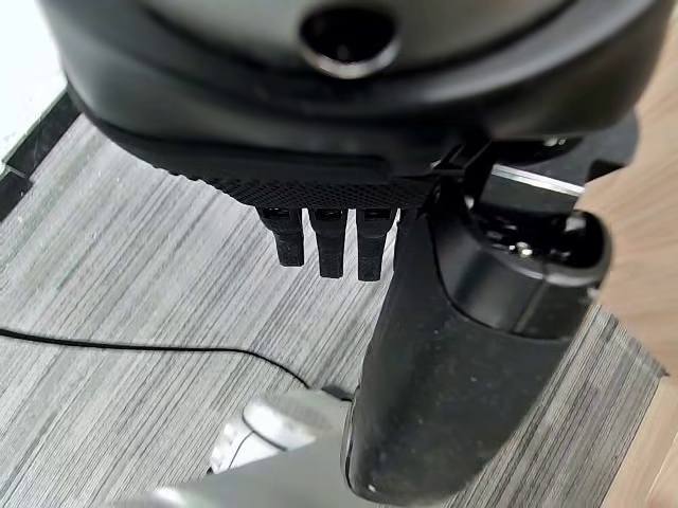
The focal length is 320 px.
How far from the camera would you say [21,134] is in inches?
20.42

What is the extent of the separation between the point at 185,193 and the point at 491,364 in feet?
1.88

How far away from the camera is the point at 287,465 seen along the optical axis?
19.0cm

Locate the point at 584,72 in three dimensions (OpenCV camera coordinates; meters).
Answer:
(0.028, -0.024, 0.039)

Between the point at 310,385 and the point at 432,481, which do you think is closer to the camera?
the point at 432,481

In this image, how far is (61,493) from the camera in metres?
0.48

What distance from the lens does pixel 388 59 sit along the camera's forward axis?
0.04 m

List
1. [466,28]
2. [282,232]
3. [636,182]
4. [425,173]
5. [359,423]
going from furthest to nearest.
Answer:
[636,182] → [282,232] → [359,423] → [425,173] → [466,28]

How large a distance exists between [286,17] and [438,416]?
0.07m

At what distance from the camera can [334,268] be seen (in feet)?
0.60

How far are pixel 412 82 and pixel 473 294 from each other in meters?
0.03

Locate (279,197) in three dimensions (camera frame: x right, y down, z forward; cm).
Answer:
(-2.0, -1.8, 8.3)

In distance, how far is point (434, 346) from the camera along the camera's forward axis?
0.06 m

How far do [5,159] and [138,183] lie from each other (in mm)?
219

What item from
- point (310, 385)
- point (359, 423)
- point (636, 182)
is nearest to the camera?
point (359, 423)

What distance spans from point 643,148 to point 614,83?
318mm

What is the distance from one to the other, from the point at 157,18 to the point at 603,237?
0.07m

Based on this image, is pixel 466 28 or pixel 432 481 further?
pixel 432 481

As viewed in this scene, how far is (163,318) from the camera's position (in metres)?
0.50

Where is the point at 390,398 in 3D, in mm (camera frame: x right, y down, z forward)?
(8, 28, 67)

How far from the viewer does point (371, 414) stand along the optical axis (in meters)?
0.07

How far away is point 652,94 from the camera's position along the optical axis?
9.23 inches

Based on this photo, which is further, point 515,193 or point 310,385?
point 310,385
